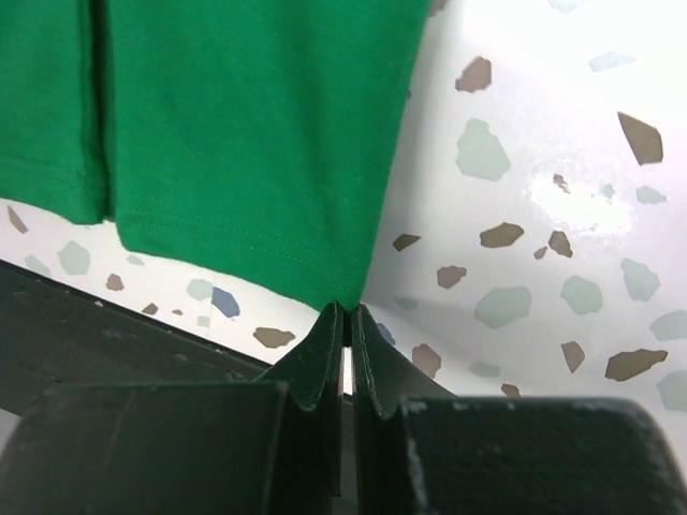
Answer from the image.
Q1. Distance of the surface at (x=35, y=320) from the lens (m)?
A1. 0.219 m.

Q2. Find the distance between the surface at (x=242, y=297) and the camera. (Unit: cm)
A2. 18.1 cm.

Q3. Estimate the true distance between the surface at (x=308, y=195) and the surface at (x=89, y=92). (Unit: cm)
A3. 9.4 cm.

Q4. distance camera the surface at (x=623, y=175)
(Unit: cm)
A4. 12.4 cm.

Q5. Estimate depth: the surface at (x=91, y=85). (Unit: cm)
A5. 15.4 cm.

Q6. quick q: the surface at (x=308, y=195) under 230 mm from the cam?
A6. Yes.

